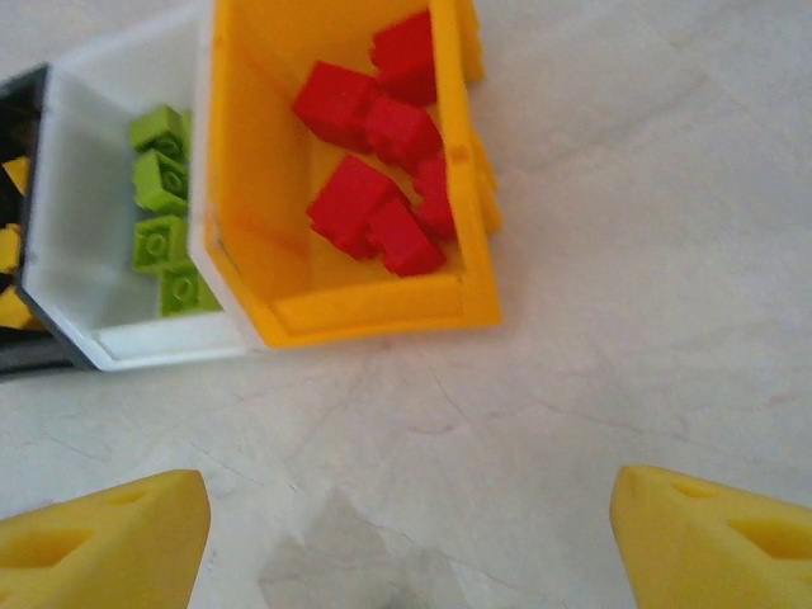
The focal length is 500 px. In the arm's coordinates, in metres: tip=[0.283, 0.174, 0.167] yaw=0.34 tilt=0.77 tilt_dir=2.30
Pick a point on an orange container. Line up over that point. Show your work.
Orange container: at (369, 317)
Going straight down, the gripper lands at: (521, 455)
Error right in the picture: about -0.058 m
Error up in the picture: about 0.061 m
Picture right, in the arm's axes = (cos(yaw), sin(yaw)) = (cos(0.34), sin(0.34)) = (0.943, 0.333)
Picture up, in the arm's axes = (-sin(yaw), cos(yaw)) = (-0.333, 0.943)
Move = error right * picture right + error up * picture up = -0.058 * (0.943, 0.333) + 0.061 * (-0.333, 0.943) = (-0.075, 0.038) m
New position = tip + move = (0.283, 0.174) + (-0.075, 0.038) = (0.208, 0.212) m
Length of the move = sqrt((-0.075)^2 + 0.038^2) = 0.084 m
Lined up already (within 0.02 m)? 0.084 >= 0.02, so no
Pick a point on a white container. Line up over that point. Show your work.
White container: at (65, 230)
Going straight down, the gripper lands at: (521, 455)
Error right in the picture: about -0.234 m
Error up in the picture: about 0.121 m
Picture right, in the arm's axes = (cos(yaw), sin(yaw)) = (cos(0.34), sin(0.34)) = (0.943, 0.333)
Picture up, in the arm's axes = (-sin(yaw), cos(yaw)) = (-0.333, 0.943)
Move = error right * picture right + error up * picture up = -0.234 * (0.943, 0.333) + 0.121 * (-0.333, 0.943) = (-0.261, 0.036) m
New position = tip + move = (0.283, 0.174) + (-0.261, 0.036) = (0.022, 0.210) m
Length of the move = sqrt((-0.261)^2 + 0.036^2) = 0.263 m
Lined up already (within 0.02 m)? 0.263 >= 0.02, so no
